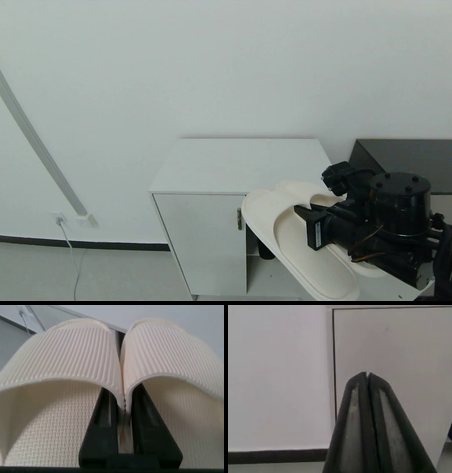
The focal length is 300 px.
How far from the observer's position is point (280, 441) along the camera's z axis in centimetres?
110.5

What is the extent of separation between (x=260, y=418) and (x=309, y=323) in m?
0.406

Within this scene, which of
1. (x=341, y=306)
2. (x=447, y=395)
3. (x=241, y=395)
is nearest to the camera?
(x=341, y=306)

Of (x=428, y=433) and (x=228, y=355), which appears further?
(x=228, y=355)

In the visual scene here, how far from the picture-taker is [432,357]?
0.525 metres

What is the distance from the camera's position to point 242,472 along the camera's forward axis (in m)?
1.143

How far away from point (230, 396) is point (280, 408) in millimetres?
162

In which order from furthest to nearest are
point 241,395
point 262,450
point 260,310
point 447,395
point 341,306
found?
point 262,450, point 241,395, point 260,310, point 447,395, point 341,306

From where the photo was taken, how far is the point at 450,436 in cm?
80.6

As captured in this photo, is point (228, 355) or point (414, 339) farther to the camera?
point (228, 355)

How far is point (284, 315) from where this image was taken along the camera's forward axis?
777 mm

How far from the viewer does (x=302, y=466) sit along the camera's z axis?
1158mm

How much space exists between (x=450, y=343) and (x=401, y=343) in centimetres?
8.6

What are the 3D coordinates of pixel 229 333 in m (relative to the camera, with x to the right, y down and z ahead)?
(-0.296, -0.148, 0.806)

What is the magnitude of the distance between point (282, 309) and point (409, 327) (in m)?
0.400

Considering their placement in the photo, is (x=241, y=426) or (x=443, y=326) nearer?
(x=443, y=326)

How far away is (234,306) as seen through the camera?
29.80 inches

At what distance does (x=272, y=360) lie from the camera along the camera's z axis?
0.868m

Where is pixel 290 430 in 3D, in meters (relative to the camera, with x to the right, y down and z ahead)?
(-0.178, 0.149, 1.070)

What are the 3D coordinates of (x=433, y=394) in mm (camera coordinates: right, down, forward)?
(184, 11, 586)

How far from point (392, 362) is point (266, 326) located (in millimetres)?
412

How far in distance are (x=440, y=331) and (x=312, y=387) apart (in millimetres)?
521

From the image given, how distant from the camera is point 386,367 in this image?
53.0 cm
